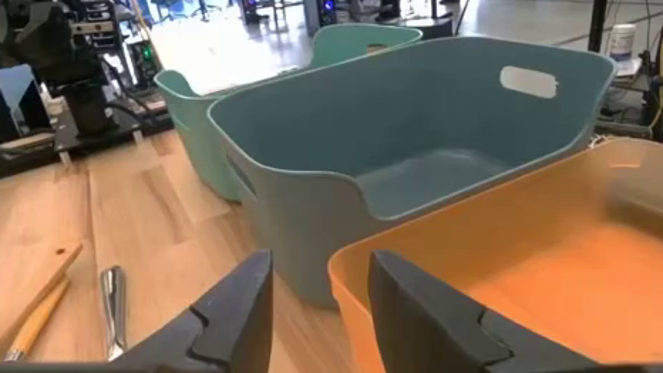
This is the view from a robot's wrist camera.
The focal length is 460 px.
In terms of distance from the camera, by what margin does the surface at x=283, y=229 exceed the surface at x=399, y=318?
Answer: About 194 mm.
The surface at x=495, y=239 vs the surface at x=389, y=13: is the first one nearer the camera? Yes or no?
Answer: Yes.
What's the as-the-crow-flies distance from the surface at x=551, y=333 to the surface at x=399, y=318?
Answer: About 239 mm.
